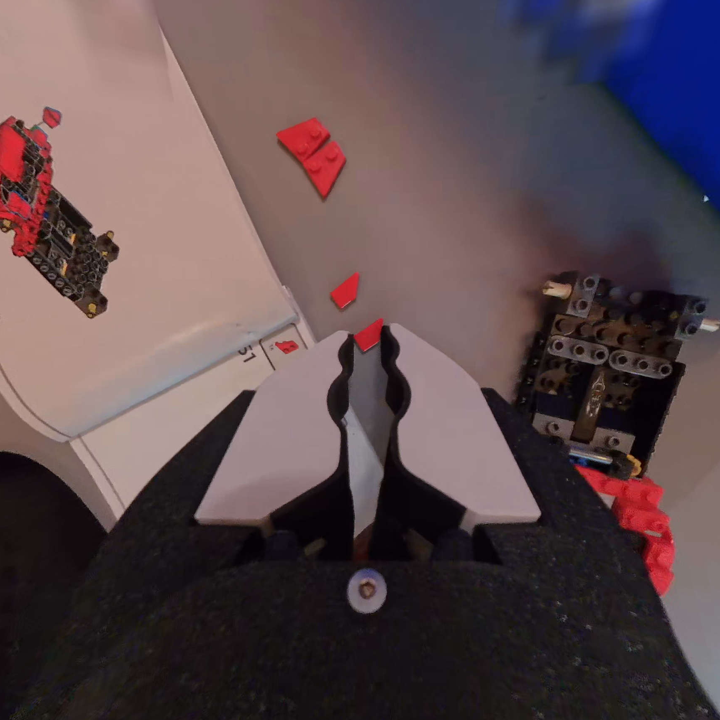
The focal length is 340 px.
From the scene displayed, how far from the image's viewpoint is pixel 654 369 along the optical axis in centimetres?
12.6

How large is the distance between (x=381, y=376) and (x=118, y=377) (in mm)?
112

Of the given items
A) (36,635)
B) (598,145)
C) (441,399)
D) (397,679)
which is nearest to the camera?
(397,679)

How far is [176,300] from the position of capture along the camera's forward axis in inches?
5.61

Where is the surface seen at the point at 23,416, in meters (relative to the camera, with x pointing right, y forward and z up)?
(-0.143, 0.150, -0.024)

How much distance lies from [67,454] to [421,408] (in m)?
0.179

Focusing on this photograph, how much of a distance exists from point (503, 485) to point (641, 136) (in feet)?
0.482

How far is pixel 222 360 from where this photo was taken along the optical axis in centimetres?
15.2

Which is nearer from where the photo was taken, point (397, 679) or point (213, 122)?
point (397, 679)

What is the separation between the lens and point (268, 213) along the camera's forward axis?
5.67 inches

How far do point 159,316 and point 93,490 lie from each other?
0.097 metres

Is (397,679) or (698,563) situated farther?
(698,563)

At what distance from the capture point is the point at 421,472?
7.1 centimetres

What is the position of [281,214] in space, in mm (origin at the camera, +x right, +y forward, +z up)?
(-33, 143, 61)

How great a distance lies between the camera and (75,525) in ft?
0.541

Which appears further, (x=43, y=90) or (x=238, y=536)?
(x=43, y=90)

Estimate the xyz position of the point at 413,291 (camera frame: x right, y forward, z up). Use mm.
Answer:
(23, 141, 29)

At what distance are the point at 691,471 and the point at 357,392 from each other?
14.6 centimetres

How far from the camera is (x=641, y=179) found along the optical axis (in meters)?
0.126

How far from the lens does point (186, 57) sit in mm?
139

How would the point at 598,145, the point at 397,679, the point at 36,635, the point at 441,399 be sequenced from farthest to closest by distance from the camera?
the point at 36,635 → the point at 598,145 → the point at 441,399 → the point at 397,679

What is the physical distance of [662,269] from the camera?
129 millimetres

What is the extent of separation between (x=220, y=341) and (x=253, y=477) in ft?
0.282
